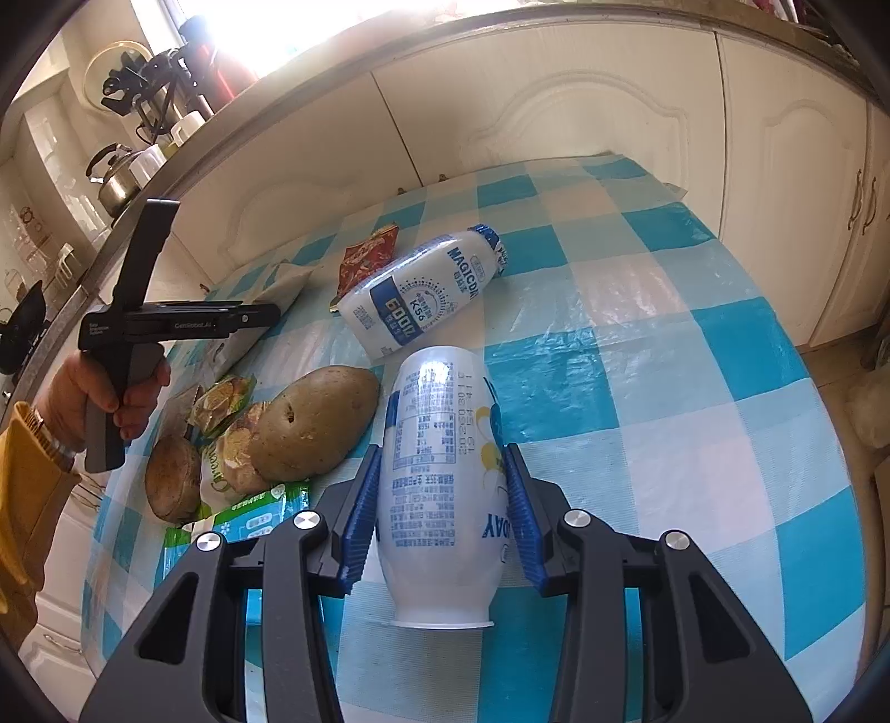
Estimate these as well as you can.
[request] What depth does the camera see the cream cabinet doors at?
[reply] Maybe 27.0 cm.
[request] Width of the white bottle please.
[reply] About 3.8 cm across.
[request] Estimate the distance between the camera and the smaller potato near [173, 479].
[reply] 16.2 cm, roughly.
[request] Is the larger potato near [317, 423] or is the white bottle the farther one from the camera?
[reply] Looks like the larger potato.
